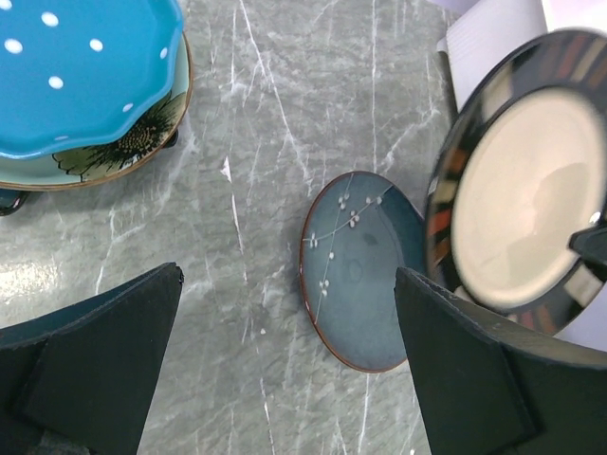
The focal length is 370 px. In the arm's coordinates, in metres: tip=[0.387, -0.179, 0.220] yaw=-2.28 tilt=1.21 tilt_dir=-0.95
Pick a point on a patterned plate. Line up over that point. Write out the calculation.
Patterned plate: at (565, 61)
Spot straight below the gripper: (167, 301)
Gap right in the image ≈ 0.169 m
Gap up in the image ≈ 0.144 m
Image right, in the arm's axes = (cos(yaw), sin(yaw)) = (cos(-2.28), sin(-2.28)) = (-0.651, -0.759)
Image up, in the arm's axes = (-sin(yaw), cos(yaw)) = (0.759, -0.651)
Move = gap right × image right + gap up × image up = 0.169 × (-0.651, -0.759) + 0.144 × (0.759, -0.651) = (-0.001, -0.222) m
Goal = tip + move = (0.387, -0.179) + (-0.001, -0.222) = (0.386, -0.401) m
Length of the move = √((-0.001)² + (-0.222)²) = 0.222 m
Already lined up (within 0.02 m)? 0.222 ≥ 0.02, so no
